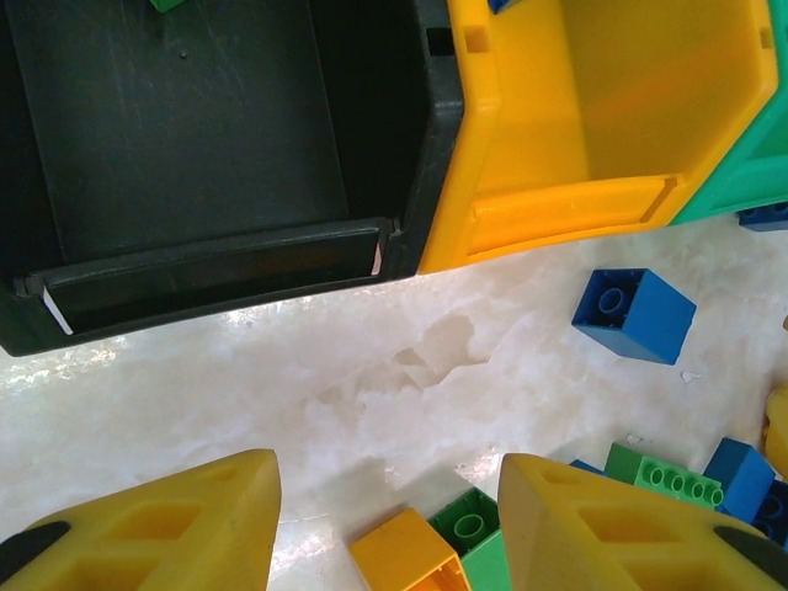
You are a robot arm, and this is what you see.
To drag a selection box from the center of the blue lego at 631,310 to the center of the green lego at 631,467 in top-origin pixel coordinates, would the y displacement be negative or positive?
Positive

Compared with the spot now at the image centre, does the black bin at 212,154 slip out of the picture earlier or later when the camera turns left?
Later

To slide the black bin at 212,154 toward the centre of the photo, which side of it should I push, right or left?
Left

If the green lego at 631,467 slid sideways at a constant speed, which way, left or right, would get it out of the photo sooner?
Right

